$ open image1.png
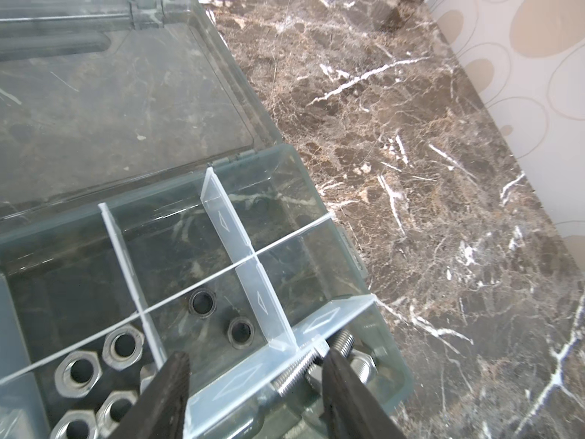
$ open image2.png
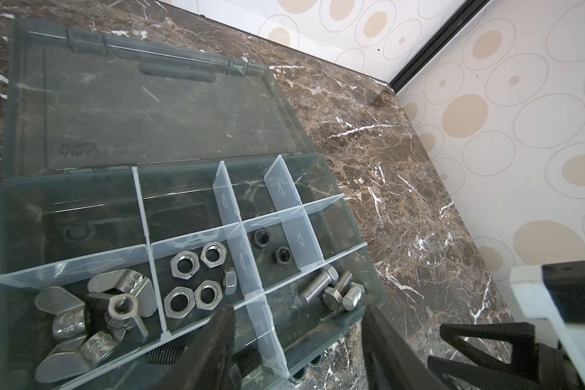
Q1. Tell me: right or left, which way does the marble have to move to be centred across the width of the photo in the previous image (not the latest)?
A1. left

